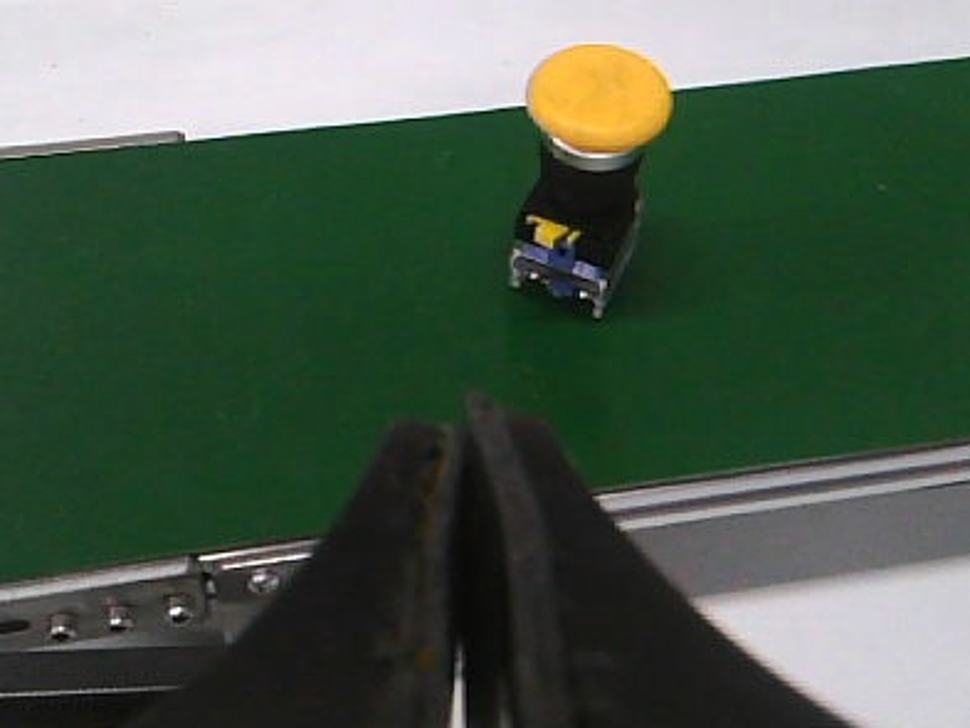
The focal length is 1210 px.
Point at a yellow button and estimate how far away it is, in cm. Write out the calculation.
Location: (598, 97)
Endpoints: (526, 98), (670, 98)
Size in the image = 670 - 526 = 144 px
Real size ≈ 3.6 cm
Depth = focal length · real size / size in the image = 1210 · 3.6 / 144 = 30.2 cm
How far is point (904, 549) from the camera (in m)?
0.382
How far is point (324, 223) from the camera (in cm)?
38.2
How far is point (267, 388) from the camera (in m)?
0.341
